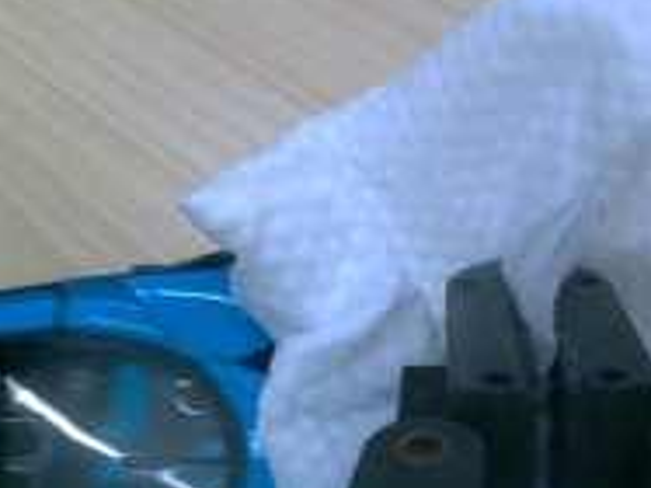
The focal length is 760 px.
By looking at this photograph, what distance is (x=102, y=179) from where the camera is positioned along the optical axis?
17.0 centimetres

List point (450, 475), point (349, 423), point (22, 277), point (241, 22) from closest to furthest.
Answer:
point (450, 475) < point (349, 423) < point (22, 277) < point (241, 22)

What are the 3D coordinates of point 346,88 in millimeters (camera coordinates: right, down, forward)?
(5, -33, 165)

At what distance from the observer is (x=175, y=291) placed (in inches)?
4.64

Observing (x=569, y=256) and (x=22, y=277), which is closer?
(x=569, y=256)

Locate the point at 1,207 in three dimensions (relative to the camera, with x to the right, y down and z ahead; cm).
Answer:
(-6.7, -0.7, 17.3)

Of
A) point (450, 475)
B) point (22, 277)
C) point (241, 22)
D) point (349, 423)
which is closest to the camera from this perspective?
point (450, 475)

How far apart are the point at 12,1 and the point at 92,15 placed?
0.025 meters

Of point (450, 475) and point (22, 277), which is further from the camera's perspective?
point (22, 277)

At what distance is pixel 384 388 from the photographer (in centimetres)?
9.2

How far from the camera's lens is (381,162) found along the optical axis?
4.13 inches

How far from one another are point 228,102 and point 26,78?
2.09 inches

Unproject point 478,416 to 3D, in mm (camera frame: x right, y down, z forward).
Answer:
(15, 17, 71)

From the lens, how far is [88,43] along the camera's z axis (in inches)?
7.65

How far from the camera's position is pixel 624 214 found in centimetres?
9.2

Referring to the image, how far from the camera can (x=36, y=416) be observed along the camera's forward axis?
0.107 m

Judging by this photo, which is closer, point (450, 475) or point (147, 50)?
point (450, 475)

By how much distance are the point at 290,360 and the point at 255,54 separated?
0.102m

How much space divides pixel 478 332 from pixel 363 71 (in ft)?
0.323

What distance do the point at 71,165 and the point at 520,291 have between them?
11.5 cm

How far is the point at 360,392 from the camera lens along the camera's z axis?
0.302ft

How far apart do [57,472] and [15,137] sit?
0.101m

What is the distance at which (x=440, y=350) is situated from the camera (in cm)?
9.3
